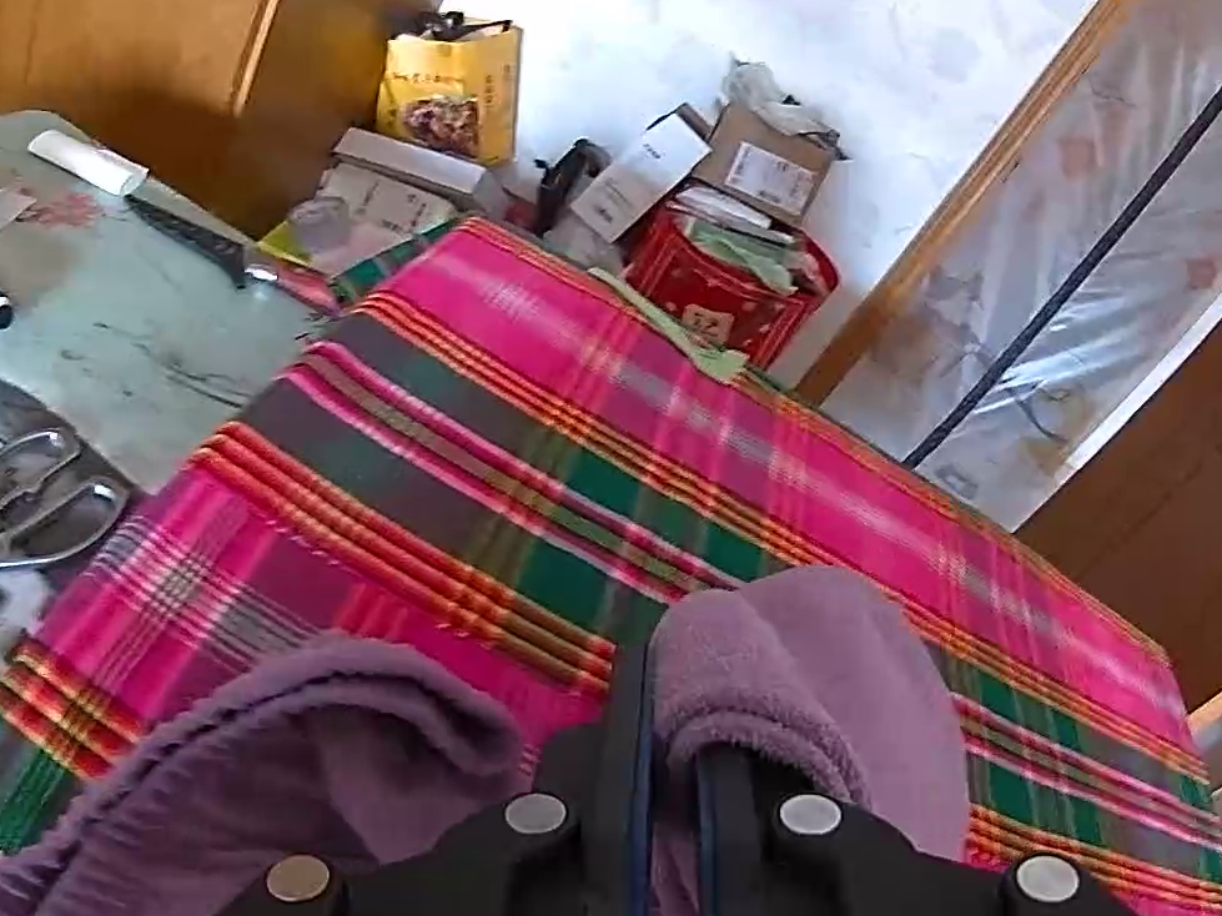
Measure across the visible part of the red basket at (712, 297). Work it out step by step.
True size ≈ 28.1 cm
Edge pixels: (646, 237), (809, 315)
Apparent size = sqrt((809 - 646)^2 + (315 - 237)^2) = 181 px
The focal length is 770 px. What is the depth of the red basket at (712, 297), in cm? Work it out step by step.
Distance = focal length * true size / apparent size = 770 * 28.1 / 181 = 119.5 cm
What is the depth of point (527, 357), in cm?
43.1
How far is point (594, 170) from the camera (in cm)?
124.3
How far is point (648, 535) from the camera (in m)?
0.382
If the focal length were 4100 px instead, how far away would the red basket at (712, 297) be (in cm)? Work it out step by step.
Distance = focal length * true size / apparent size = 4100 * 28.1 / 181 = 636.5 cm
